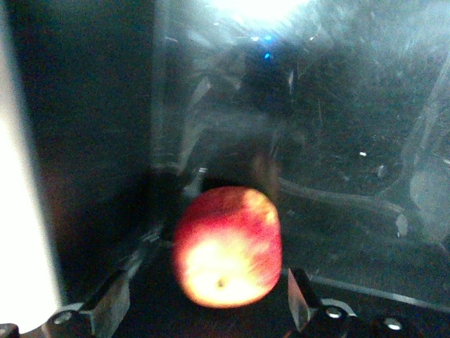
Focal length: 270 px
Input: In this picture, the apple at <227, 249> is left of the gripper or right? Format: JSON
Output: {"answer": "right"}
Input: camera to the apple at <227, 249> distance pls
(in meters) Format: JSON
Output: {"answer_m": 0.166}
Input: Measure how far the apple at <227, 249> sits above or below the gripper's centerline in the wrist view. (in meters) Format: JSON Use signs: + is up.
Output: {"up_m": 0.015}
